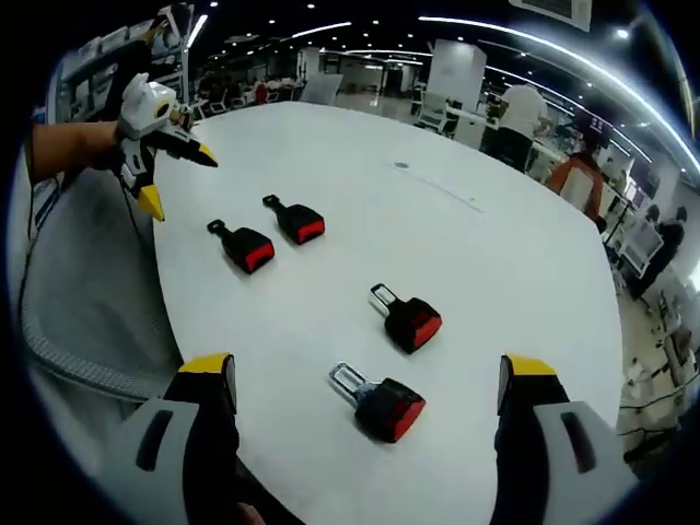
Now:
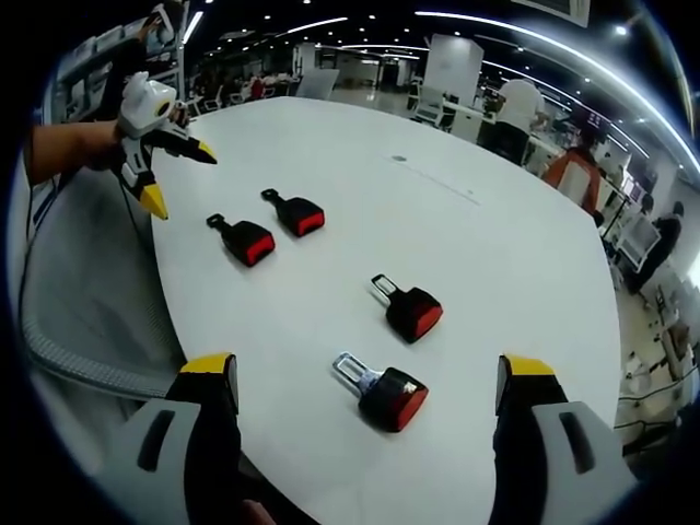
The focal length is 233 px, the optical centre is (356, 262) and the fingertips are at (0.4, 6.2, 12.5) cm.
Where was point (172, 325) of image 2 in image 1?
[170, 329]
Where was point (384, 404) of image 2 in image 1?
[380, 414]
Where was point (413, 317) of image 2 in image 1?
[412, 327]
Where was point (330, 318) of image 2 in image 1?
[329, 327]
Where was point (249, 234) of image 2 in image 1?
[249, 241]
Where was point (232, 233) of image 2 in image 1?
[232, 239]
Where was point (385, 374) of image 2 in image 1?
[382, 385]
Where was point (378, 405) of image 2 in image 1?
[374, 416]
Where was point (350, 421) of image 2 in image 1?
[346, 431]
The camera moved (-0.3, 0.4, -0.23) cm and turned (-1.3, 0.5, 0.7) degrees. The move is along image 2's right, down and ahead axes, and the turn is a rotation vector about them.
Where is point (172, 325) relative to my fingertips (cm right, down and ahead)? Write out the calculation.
In image 1: (170, 329)
Lens distortion: too large to triangulate
Depth ≈ 20.9 cm
Right of the camera ≈ -22.4 cm
Down from the camera ≈ 7.6 cm
From the fingertips = (right, down, depth) - fingertips = (-22.4, 7.6, 20.9) - (0.4, 6.2, 12.5) = (-22.8, 1.4, 8.4) cm
Between the fingers? no
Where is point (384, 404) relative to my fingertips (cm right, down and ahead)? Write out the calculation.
In image 1: (380, 414)
Lens distortion: too large to triangulate
Depth ≈ 16.6 cm
Right of the camera ≈ 2.3 cm
Down from the camera ≈ 11.7 cm
From the fingertips = (right, down, depth) - fingertips = (2.3, 11.7, 16.6) - (0.4, 6.2, 12.5) = (1.9, 5.5, 4.1) cm
Between the fingers? no
